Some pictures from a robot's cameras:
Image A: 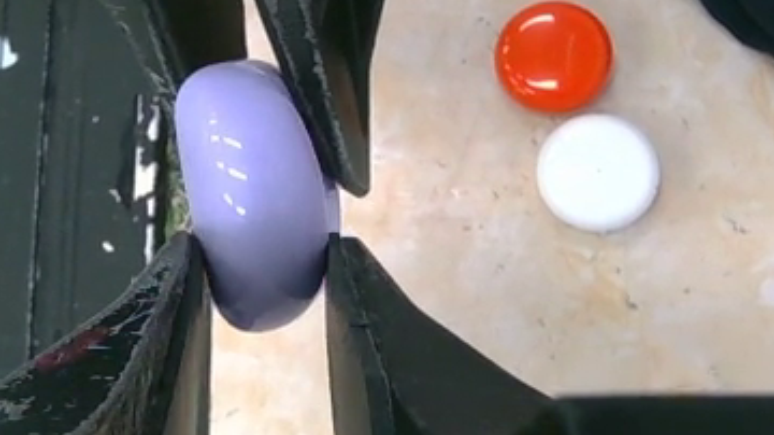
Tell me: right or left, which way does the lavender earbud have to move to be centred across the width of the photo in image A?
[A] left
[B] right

B

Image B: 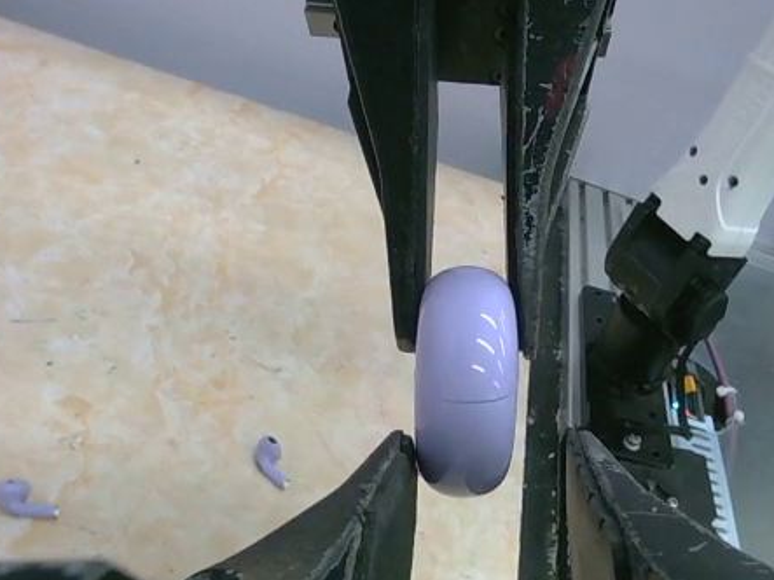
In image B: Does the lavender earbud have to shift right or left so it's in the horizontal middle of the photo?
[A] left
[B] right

B

